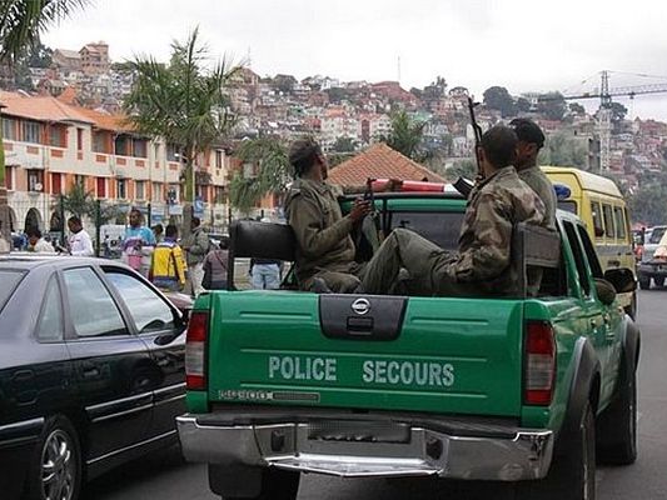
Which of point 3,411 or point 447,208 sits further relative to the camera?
point 447,208

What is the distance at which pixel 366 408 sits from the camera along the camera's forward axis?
5222mm

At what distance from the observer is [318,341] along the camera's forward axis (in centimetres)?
525

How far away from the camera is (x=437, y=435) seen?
16.5 ft

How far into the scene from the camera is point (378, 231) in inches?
285

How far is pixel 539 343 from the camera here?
197 inches

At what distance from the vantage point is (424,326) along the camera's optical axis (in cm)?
512

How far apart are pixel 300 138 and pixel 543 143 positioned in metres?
1.51

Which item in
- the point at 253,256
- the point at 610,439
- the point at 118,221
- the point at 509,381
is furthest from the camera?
the point at 118,221

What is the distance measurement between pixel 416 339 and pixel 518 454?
0.68 metres

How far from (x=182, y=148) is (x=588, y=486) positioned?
2427cm

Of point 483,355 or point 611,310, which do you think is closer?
point 483,355

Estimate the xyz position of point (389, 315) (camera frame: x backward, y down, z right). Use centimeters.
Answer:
(-516, 30, 25)

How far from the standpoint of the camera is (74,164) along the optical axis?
67900mm

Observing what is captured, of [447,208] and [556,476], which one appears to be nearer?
[556,476]

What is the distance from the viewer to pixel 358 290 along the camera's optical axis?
6179 mm

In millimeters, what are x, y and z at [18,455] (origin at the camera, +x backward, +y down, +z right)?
(-5655, 1018, -1560)

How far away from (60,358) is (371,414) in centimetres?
193

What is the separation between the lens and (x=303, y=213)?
6.65 meters

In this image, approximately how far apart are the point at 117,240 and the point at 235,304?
23.7 metres

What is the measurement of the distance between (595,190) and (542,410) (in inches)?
493

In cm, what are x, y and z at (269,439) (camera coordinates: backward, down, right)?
(-527, 87, -29)

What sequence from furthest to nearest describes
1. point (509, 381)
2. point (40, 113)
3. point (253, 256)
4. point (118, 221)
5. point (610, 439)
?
point (40, 113)
point (118, 221)
point (610, 439)
point (253, 256)
point (509, 381)
